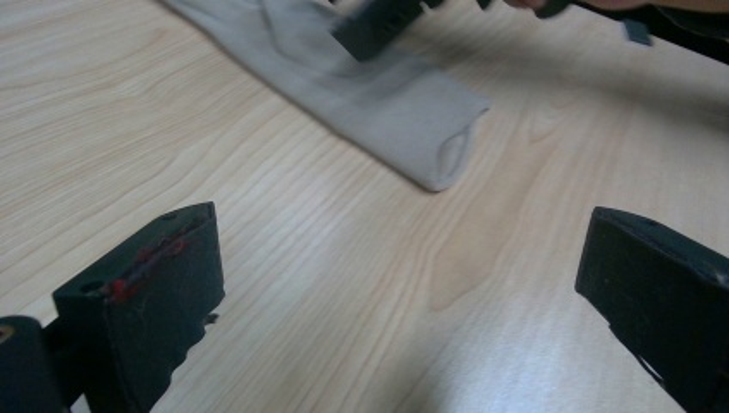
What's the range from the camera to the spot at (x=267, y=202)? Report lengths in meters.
approximately 0.162 m
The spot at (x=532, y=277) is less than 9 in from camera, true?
yes
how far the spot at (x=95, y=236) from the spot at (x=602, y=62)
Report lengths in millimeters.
approximately 354 mm
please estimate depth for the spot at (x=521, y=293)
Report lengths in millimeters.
approximately 152 mm
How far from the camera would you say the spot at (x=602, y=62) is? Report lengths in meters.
approximately 0.296 m
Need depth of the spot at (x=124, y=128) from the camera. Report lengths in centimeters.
approximately 17.6 cm
